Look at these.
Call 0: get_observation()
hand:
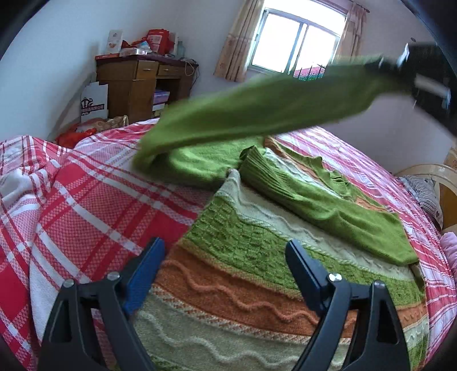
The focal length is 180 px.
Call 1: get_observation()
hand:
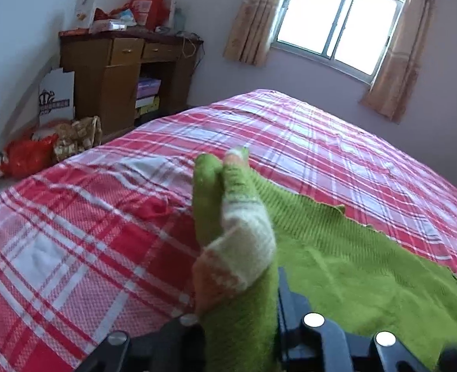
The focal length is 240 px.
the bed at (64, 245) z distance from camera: 0.157 m
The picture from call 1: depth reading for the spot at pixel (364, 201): 0.375 m
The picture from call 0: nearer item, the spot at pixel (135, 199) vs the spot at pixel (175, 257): the spot at pixel (175, 257)
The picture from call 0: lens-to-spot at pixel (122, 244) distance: 0.103 m
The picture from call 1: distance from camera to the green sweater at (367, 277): 0.196 m
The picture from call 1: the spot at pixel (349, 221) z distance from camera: 0.269 m
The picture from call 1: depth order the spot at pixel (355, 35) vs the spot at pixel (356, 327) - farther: the spot at pixel (355, 35)
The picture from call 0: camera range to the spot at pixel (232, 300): 0.092 m
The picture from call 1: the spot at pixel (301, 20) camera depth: 1.695 m
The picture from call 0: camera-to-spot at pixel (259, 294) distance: 0.099 m
